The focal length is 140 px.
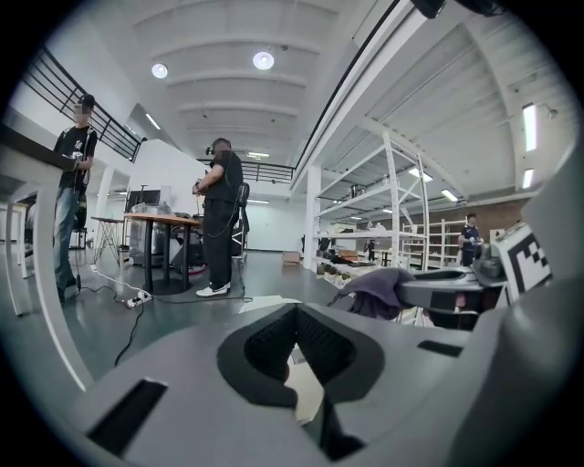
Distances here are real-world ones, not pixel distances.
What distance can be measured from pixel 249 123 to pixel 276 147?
6.349 ft

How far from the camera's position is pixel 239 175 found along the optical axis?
1.300 meters

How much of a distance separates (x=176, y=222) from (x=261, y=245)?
4.927 m

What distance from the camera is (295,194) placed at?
16.836 ft

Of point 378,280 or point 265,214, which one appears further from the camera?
point 265,214

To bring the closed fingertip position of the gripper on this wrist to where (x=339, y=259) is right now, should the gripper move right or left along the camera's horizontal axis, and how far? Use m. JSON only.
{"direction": "right", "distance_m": 0.709}

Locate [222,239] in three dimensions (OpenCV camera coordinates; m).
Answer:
(-0.673, 0.042, 1.212)

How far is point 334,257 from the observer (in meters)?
2.139

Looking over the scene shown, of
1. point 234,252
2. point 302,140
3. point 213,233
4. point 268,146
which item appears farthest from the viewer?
point 268,146

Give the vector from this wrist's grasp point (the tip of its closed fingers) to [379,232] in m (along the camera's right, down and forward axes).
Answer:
(0.797, -0.080, 1.065)

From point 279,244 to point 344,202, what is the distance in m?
4.629

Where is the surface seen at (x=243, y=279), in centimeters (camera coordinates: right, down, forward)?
(-73.2, 65.0, 188.1)

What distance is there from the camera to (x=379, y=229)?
120.3 centimetres

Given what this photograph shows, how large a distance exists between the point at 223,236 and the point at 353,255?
1.939 meters

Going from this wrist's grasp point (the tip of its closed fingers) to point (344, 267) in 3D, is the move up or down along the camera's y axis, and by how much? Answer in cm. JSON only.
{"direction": "down", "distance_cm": 37.3}

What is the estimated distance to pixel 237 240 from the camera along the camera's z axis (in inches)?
106.46

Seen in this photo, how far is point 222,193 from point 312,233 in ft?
6.630

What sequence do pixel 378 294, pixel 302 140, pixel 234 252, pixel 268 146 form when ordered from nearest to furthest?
pixel 378 294, pixel 234 252, pixel 302 140, pixel 268 146

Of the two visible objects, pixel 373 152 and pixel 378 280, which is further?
pixel 373 152

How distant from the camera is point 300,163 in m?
3.570

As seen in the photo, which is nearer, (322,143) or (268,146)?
(322,143)

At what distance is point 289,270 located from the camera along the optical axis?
2.740 meters

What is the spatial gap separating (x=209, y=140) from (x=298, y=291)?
8.356m

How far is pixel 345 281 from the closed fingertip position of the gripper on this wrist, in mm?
2396

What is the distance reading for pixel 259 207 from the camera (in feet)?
19.588

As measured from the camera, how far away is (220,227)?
119.1cm

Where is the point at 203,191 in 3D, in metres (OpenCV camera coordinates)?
(-0.899, -0.442, 1.205)
